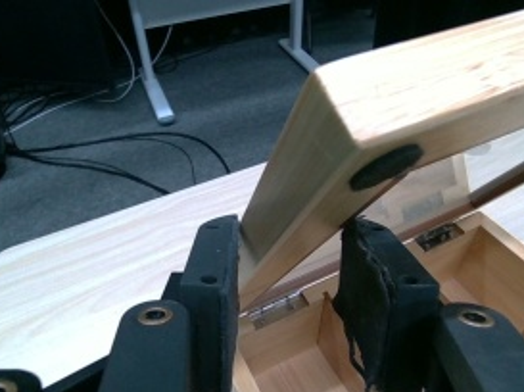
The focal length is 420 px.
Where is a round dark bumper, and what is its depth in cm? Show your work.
Pixel: (386, 166)
Endpoints: (349, 185), (421, 149)
Apparent size = √((421 - 349)² + (185 - 149)²) = 80 px
Real size ≈ 1.2 cm
Distance from the camera = focal length · real size / apparent size = 420 · 1.2 / 80 = 6.3 cm
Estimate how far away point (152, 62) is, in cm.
198.6
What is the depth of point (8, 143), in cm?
165.7
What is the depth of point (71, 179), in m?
1.49
